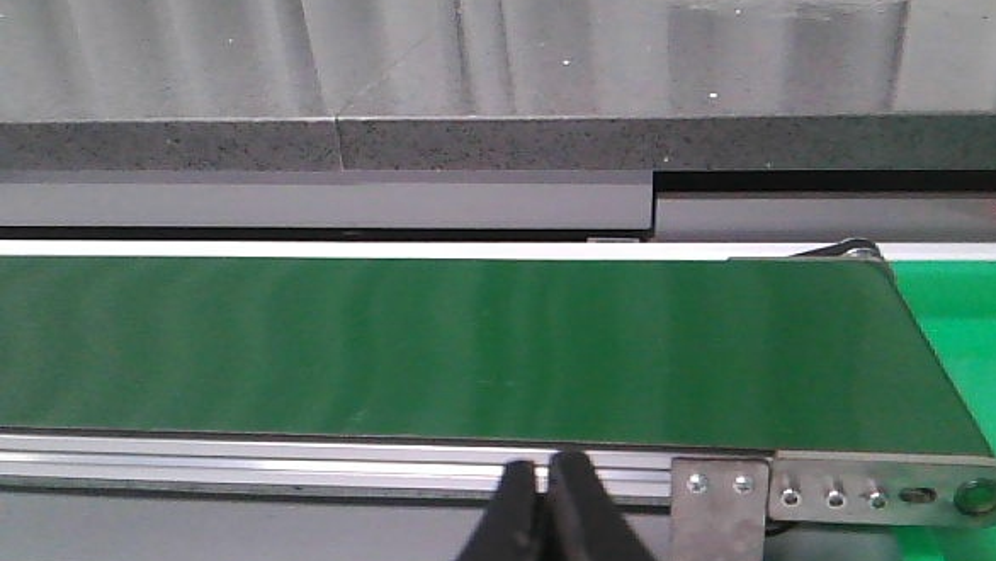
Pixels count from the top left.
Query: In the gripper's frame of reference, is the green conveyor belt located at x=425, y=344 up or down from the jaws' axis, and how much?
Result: down by 7.7 cm
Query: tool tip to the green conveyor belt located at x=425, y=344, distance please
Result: approx. 25.0 cm
